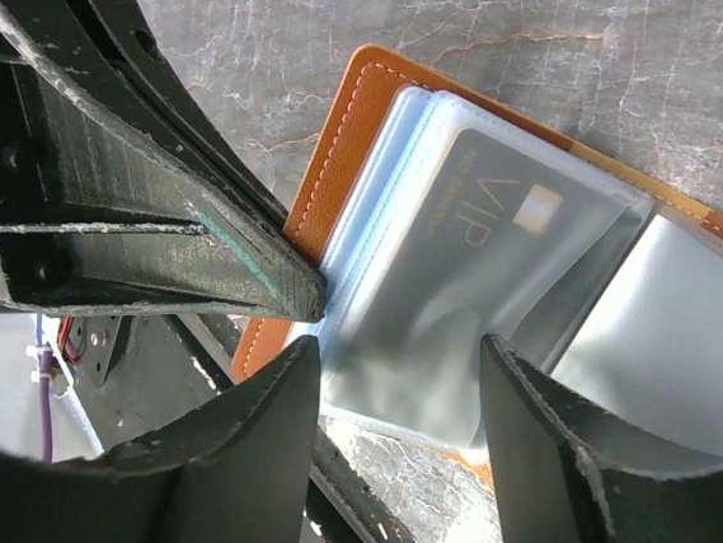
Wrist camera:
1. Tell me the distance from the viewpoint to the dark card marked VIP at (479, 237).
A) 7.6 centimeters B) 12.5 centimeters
B
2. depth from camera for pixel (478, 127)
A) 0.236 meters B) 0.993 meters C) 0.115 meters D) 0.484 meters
C
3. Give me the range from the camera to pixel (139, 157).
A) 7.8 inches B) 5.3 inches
B
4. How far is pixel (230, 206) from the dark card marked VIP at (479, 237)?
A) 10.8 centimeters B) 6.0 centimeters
B
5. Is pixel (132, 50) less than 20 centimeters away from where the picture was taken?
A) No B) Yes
B
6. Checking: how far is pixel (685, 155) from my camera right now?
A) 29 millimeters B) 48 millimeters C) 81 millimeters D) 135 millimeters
D
